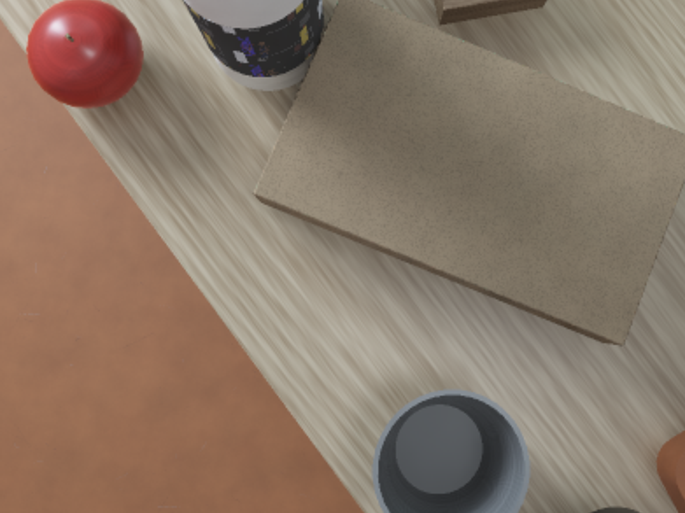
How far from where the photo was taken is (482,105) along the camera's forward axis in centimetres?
61.1

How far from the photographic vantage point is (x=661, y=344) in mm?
655

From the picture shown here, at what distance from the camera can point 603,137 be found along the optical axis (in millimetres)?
609

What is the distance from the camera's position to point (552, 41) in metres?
0.666

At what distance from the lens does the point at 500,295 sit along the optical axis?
0.605m

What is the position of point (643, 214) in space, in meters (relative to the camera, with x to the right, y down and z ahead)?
(0.187, -0.026, 0.606)

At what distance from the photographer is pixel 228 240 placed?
2.170ft

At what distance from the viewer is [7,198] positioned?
4.955 ft

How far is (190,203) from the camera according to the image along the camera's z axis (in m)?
0.663

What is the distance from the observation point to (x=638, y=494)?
2.134ft
